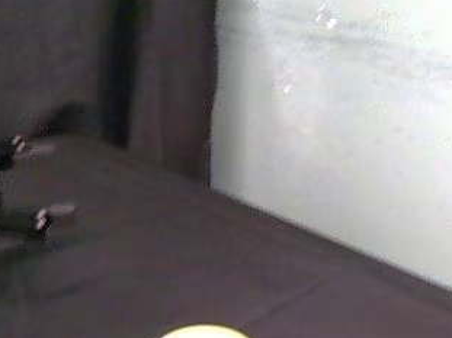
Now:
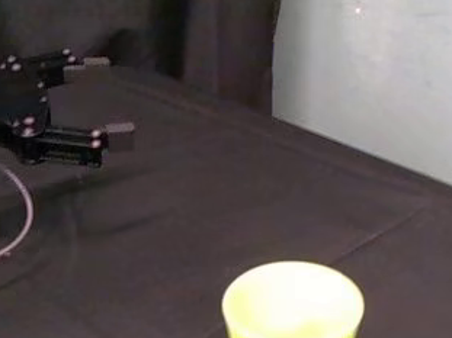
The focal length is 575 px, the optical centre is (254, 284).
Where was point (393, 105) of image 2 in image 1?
[320, 172]
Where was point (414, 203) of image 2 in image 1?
[327, 268]
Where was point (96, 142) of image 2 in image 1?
[41, 223]
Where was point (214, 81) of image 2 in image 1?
[158, 149]
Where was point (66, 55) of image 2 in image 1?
[15, 144]
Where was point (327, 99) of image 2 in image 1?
[263, 165]
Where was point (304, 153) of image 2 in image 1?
[234, 221]
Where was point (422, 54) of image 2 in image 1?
[343, 129]
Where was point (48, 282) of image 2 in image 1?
out of view
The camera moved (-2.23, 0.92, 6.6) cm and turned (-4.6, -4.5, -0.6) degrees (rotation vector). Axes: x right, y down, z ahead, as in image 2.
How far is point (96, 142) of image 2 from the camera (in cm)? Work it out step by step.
Match in image 1: (41, 223)
Lens distortion: small
With the camera's turn undone = (41, 223) rotated by (4.6, 4.5, 0.6) degrees = (90, 176)
Shift in y = 176 - 142 = 34 px
Pixels from centre = 176 - 284 = -108 px
Depth = (focal length * move down - pixels from centre * move ahead) / shift = (575 * 0.92 - (-108) * 6.6) / 34 = (529 - (-712.8)) / 34 = 1241.8 / 34 = 36.5 cm
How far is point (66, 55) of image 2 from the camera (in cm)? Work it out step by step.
Match in image 1: (15, 144)
Lens distortion: small
With the camera's turn undone = (15, 144) rotated by (4.6, 4.5, 0.6) degrees = (63, 97)
Shift in y = 97 - 55 = 42 px
Pixels from centre = 97 - 284 = -187 px
Depth = (focal length * move down - pixels from centre * move ahead) / shift = (575 * 0.92 - (-187) * 6.6) / 42 = (529 - (-1234.2)) / 42 = 1763.2 / 42 = 42.0 cm
